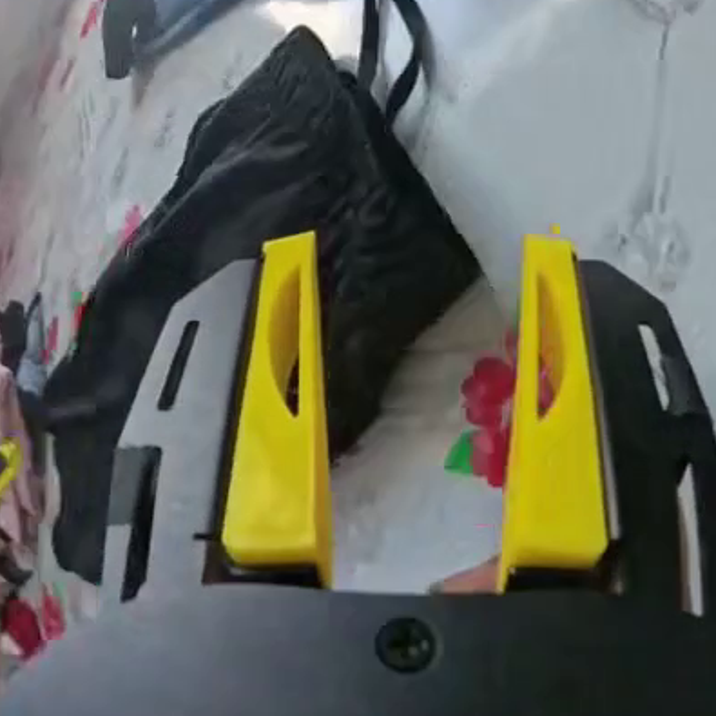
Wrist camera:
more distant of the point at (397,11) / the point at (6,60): the point at (6,60)
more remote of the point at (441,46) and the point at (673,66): the point at (441,46)
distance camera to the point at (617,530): 6 cm
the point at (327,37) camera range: 30 cm
